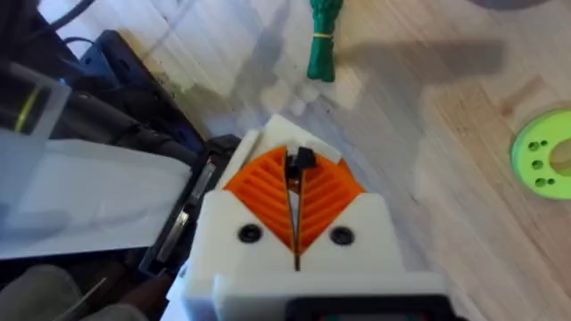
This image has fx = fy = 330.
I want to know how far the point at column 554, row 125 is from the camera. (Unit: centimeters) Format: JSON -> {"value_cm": 30.8}
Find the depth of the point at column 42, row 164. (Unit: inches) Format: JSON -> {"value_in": 5.1}
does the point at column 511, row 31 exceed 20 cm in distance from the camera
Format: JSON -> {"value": true}
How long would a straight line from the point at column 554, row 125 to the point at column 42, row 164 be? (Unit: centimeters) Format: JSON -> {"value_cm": 39.3}
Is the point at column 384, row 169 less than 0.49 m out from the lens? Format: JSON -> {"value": true}
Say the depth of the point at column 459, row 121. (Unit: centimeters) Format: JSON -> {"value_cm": 34.3}
